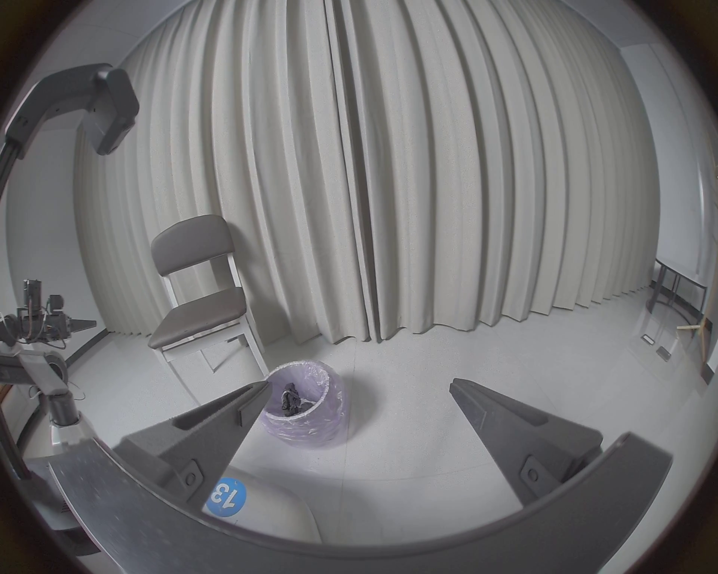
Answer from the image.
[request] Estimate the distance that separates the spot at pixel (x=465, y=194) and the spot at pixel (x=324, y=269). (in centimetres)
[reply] 70.7 centimetres
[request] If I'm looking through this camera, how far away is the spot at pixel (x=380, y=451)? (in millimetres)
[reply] 501 millimetres
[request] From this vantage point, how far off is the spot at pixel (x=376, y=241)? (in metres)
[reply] 0.804 metres
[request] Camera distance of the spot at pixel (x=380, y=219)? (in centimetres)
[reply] 78.1 centimetres
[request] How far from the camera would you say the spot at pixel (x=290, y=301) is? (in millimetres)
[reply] 970 millimetres
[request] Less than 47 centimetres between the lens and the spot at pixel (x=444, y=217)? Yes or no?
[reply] no
